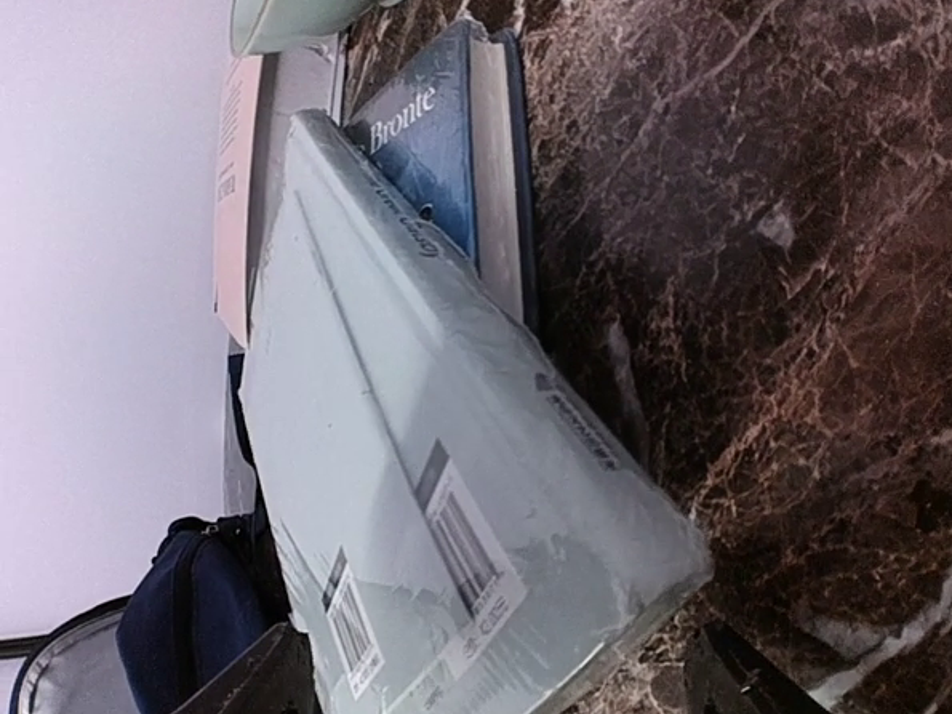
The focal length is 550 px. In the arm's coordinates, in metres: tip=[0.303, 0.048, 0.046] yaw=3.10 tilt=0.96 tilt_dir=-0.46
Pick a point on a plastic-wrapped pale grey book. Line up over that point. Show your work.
Plastic-wrapped pale grey book: at (416, 522)
Where the gripper would land: (499, 657)
Offset right in the image ≈ -0.016 m
Offset up in the image ≈ 0.024 m
Image right, in the arm's axes = (cos(yaw), sin(yaw)) = (cos(3.10), sin(3.10)) = (-0.999, 0.042)
Image up, in the arm's axes = (-sin(yaw), cos(yaw)) = (-0.042, -0.999)
Move = offset right · image right + offset up · image up = -0.016 · (-0.999, 0.042) + 0.024 · (-0.042, -0.999) = (0.015, -0.025) m
Target = tip + move = (0.303, 0.048) + (0.015, -0.025) = (0.318, 0.023) m
Length of the move = √(0.015² + (-0.025)²) = 0.029 m
Already lined up (within 0.02 m)? 0.029 ≥ 0.02, so no
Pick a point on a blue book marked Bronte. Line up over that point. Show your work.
Blue book marked Bronte: at (440, 146)
Where the gripper would land: (499, 657)
Offset right in the image ≈ -0.054 m
Offset up in the image ≈ 0.109 m
Image right, in the arm's axes = (cos(yaw), sin(yaw)) = (cos(3.10), sin(3.10)) = (-0.999, 0.042)
Image up, in the arm's axes = (-sin(yaw), cos(yaw)) = (-0.042, -0.999)
Move = offset right · image right + offset up · image up = -0.054 · (-0.999, 0.042) + 0.109 · (-0.042, -0.999) = (0.049, -0.111) m
Target = tip + move = (0.303, 0.048) + (0.049, -0.111) = (0.352, -0.063) m
Length of the move = √(0.049² + (-0.111)²) = 0.121 m
Already lined up (within 0.02 m)? 0.121 ≥ 0.02, so no
